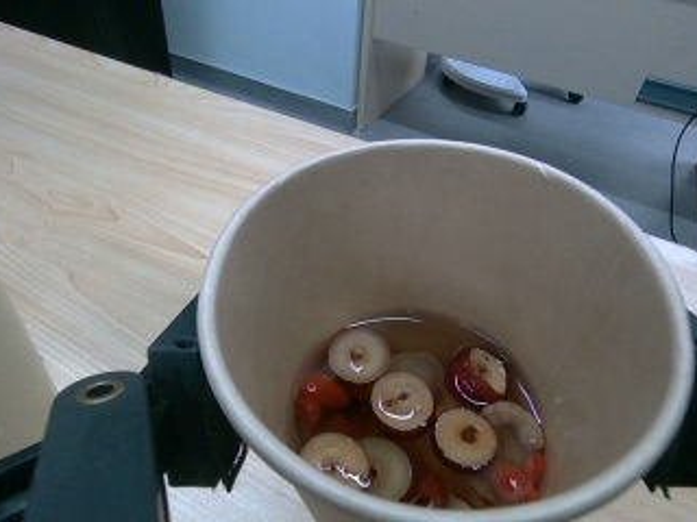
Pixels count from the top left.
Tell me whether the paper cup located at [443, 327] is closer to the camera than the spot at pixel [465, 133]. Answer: Yes
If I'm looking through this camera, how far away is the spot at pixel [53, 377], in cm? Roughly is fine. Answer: Maybe 23cm.
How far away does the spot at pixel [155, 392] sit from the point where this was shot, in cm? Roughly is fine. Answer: I'd say 7cm.
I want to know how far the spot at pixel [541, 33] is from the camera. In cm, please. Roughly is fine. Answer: Around 120cm.
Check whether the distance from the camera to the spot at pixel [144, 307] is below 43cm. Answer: Yes
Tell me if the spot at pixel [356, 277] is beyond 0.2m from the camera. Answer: No
